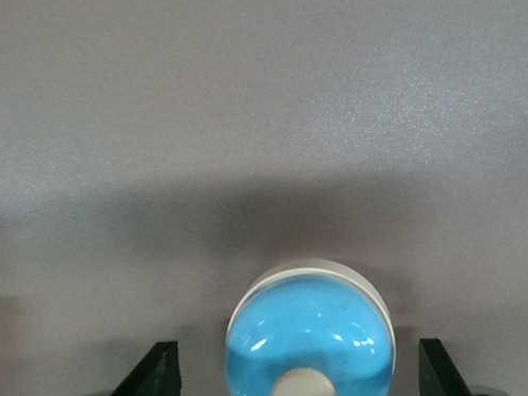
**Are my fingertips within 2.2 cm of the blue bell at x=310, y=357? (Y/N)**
N.

